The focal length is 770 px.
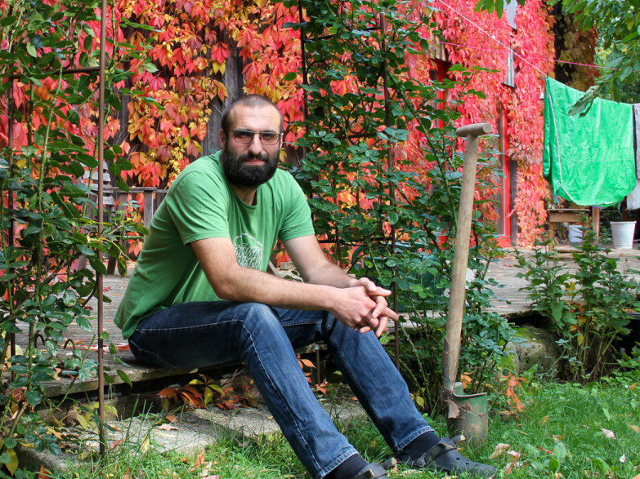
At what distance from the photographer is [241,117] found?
260 centimetres

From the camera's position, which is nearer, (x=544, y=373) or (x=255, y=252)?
(x=255, y=252)

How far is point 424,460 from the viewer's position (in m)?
2.35

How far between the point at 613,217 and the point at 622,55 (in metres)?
13.5

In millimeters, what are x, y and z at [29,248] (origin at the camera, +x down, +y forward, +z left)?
(23, 1980, 754)

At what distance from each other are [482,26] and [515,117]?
186 cm

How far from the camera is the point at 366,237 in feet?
9.97

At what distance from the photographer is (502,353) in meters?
3.03

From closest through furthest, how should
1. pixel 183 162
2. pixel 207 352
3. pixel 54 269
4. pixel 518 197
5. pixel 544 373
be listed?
pixel 54 269 < pixel 207 352 < pixel 544 373 < pixel 183 162 < pixel 518 197

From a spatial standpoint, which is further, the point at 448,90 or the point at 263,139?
the point at 448,90

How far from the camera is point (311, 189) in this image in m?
3.18

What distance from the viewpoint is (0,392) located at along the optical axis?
79.8 inches

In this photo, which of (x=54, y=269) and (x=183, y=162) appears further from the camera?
(x=183, y=162)

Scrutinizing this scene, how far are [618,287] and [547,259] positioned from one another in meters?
0.44

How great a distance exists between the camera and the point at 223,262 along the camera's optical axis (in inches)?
93.0

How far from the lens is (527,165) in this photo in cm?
1106

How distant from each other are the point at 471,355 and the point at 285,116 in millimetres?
3610

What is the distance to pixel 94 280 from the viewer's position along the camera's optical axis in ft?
6.88

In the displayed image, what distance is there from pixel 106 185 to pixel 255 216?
12.0 feet

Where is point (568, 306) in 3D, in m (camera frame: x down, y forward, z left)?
(0.36, 4.07, -1.32)

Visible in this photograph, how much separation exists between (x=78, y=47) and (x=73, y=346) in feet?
2.77

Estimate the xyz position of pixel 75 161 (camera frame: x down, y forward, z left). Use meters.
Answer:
(-0.21, 2.05, 0.65)

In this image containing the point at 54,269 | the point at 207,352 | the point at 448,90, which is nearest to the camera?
the point at 54,269
